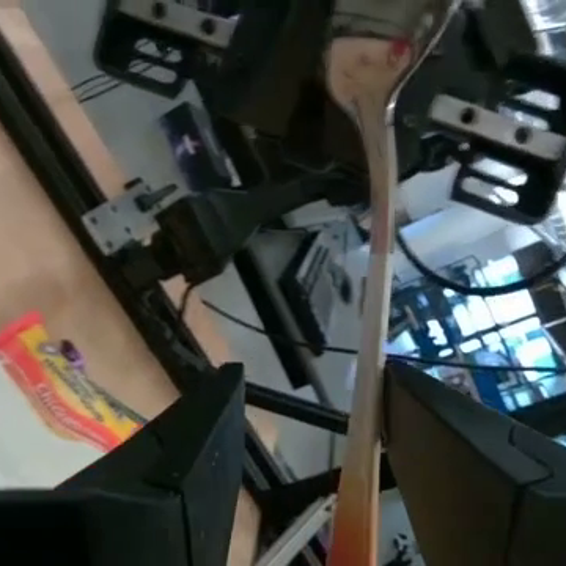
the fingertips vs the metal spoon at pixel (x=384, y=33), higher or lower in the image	Lower.
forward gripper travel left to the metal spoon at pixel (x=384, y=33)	2.2 in.
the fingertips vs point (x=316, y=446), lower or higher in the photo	Higher.
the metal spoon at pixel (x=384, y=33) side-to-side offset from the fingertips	0.9 in to the right.
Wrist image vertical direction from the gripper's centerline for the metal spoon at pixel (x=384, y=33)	Up.
